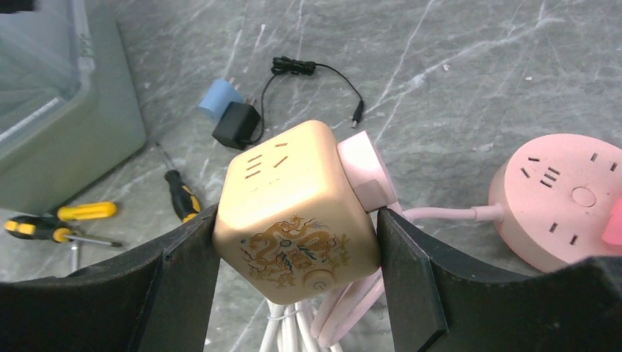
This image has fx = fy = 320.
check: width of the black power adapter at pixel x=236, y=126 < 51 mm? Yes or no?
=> yes
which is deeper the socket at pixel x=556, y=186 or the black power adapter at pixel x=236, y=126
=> black power adapter
